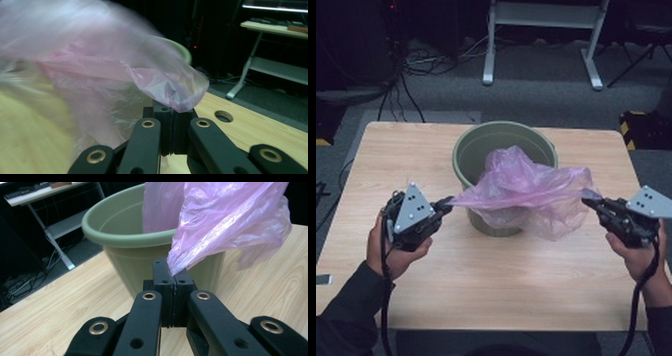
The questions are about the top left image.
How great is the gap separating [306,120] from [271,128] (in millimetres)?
1524

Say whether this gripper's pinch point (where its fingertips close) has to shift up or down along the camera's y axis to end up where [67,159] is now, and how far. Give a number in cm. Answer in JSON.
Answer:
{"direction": "down", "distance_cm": 12.9}

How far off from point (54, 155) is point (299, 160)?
1.610 ft

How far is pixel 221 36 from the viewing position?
1624mm

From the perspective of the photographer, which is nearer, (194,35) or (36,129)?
(36,129)

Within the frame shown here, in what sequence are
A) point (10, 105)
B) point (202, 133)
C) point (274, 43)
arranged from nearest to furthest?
point (202, 133), point (10, 105), point (274, 43)

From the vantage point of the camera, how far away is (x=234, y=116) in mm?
432

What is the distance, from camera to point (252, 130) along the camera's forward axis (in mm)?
393

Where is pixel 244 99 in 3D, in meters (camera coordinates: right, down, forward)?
(0.970, 0.129, 1.680)

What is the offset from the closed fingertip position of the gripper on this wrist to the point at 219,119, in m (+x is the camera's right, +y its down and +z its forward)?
(0.168, 0.081, 0.315)

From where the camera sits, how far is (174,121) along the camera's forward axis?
0.080m

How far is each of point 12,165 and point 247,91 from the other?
2038mm

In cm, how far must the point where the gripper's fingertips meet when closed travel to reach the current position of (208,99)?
42.1

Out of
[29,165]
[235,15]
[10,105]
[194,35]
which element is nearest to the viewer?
[29,165]

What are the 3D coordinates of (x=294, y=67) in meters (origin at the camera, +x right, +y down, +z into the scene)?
(1.413, -0.193, 1.572)

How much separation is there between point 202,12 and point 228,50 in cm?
57.8

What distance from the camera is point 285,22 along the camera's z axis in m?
1.347

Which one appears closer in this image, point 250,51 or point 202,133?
point 202,133

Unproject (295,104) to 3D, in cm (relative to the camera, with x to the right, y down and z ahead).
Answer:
(149.0, 18.7, 164.2)

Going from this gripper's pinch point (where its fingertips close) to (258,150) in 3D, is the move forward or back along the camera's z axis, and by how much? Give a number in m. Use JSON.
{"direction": "back", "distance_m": 0.059}

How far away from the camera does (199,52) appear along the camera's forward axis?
81.86 inches

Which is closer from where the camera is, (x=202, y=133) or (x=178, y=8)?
(x=202, y=133)

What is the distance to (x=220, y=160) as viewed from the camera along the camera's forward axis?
49mm

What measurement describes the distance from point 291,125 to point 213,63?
90.6cm

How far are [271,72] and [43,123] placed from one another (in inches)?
78.62

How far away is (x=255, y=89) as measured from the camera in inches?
73.18

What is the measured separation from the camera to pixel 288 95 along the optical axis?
5.864ft
